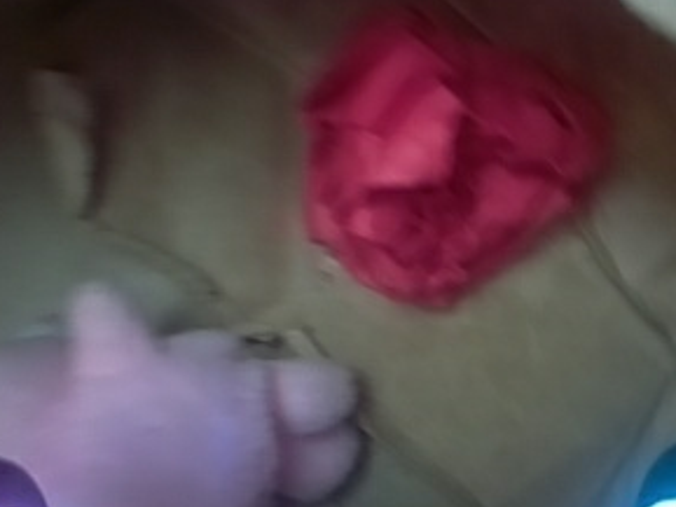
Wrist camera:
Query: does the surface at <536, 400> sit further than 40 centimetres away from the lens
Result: no
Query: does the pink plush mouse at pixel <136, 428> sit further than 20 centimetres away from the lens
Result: no
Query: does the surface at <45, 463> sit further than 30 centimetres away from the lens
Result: no
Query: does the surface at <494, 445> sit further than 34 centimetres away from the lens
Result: no
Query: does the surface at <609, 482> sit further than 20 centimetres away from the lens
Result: no
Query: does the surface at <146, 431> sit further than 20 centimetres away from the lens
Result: no
